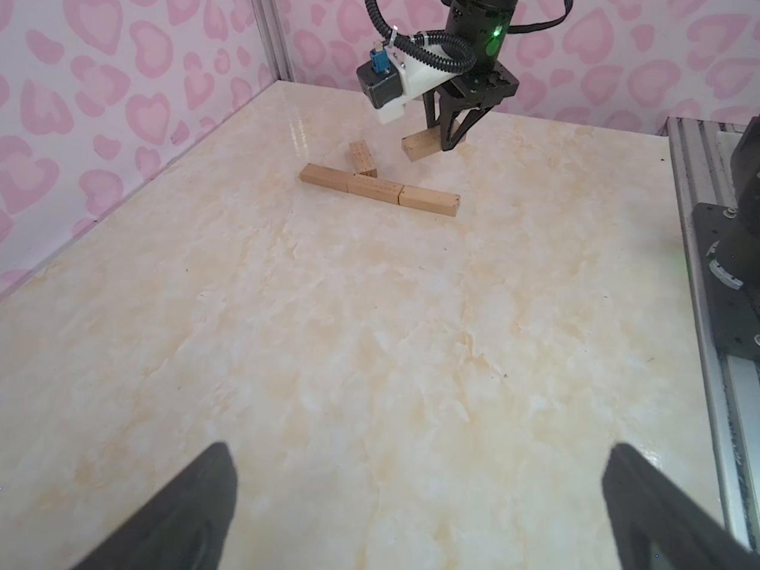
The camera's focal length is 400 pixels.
<question>Forward gap along the approach axis between gripper tips and the held block at (x=419, y=145)?
[A] 58.8 centimetres
[B] 18.5 centimetres
[C] 40.0 centimetres
[D] 27.2 centimetres</question>
<answer>C</answer>
<question>How far is the held block at (x=419, y=145) displaced sideways from the gripper fingers in centimeters?</question>
<answer>Right by 0.2 centimetres</answer>
